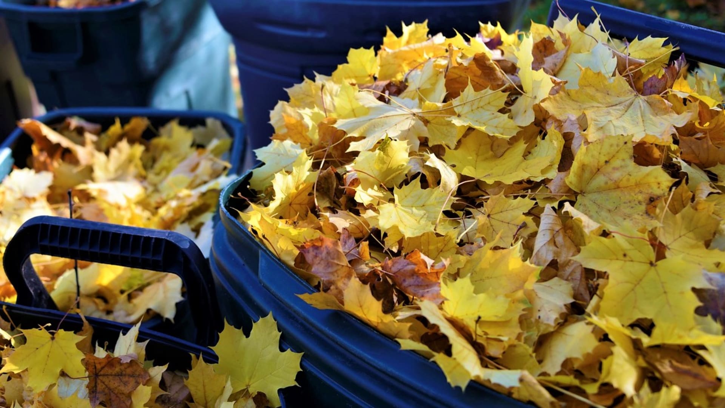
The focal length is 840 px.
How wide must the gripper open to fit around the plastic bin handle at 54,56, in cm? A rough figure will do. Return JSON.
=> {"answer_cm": 13}
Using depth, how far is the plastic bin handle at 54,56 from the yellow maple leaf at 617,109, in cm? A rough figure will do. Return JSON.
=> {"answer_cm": 131}
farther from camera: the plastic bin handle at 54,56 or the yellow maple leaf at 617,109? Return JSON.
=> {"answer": "plastic bin handle"}
